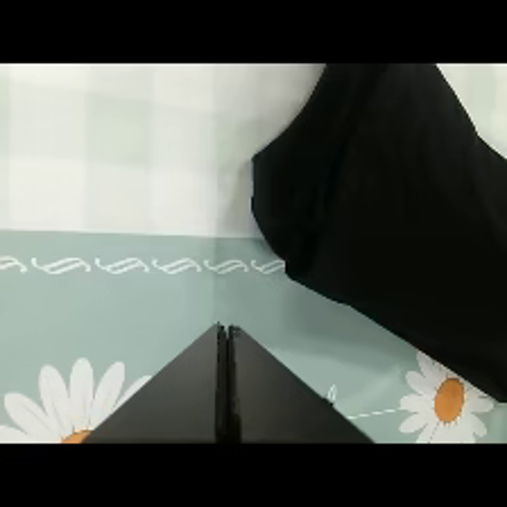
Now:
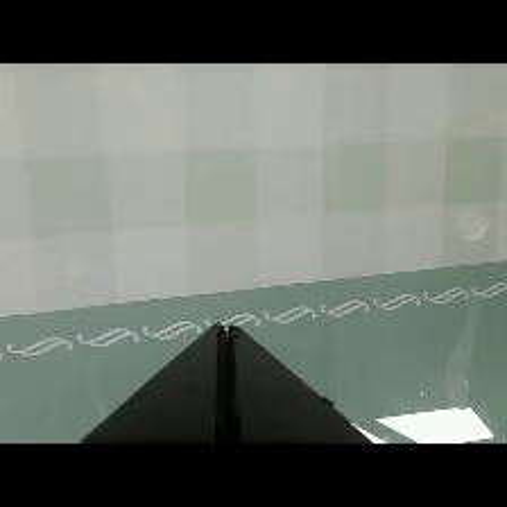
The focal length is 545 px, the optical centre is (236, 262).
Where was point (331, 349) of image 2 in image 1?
[210, 306]
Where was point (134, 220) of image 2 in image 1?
[26, 147]
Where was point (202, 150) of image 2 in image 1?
[99, 93]
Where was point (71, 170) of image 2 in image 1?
out of view
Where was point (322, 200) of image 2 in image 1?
[206, 160]
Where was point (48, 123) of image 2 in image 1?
out of view
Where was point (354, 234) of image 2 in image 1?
[233, 196]
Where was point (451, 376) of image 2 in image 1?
[316, 345]
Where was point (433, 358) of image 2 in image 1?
[301, 326]
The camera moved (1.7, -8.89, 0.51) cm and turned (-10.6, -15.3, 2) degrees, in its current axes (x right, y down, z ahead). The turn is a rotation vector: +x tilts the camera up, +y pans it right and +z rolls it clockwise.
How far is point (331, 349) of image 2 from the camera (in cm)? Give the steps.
In image 1: (210, 306)
Lens distortion: small
With the camera's turn undone = (210, 306) rotated by (10.6, 15.3, -2) degrees = (358, 202)
Disparity in y = 202 - 349 = -147 px
Pixels from centre = 202 - 262 = -60 px
Depth = (focal length * move down - pixels from centre * move ahead) / disparity = (545 * (-8.89) - (-60) * 0.51) / (-147) = (-4845.05 - (-30.6)) / (-147) = -4814.45 / (-147) = 32.8 cm
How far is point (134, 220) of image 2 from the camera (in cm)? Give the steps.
In image 1: (26, 147)
Lens distortion: small
With the camera's turn undone = (26, 147) rotated by (10.6, 15.3, -2) degrees = (169, 52)
Disparity in y = 52 - 220 = -168 px
Pixels from centre = 52 - 262 = -210 px
Depth = (focal length * move down - pixels from centre * move ahead) / disparity = (545 * (-8.89) - (-210) * 0.51) / (-168) = (-4845.05 - (-107.1)) / (-168) = -4737.95 / (-168) = 28.2 cm
